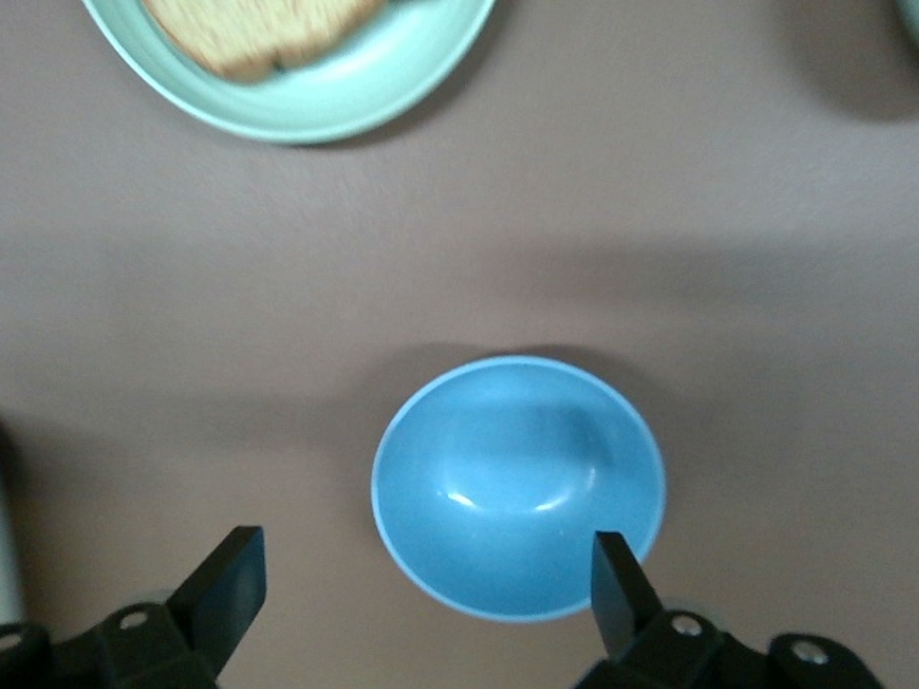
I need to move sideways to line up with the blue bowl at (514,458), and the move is 4 cm to the right.
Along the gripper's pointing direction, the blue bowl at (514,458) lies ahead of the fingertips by 14 cm.
